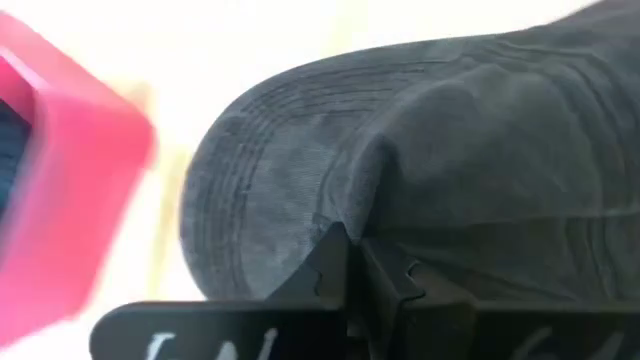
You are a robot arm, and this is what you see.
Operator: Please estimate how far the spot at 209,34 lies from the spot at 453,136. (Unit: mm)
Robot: 167 millimetres.
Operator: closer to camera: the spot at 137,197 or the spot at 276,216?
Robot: The spot at 276,216.
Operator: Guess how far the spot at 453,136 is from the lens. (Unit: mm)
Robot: 115 millimetres.
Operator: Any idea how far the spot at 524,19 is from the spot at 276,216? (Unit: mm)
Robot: 135 millimetres.
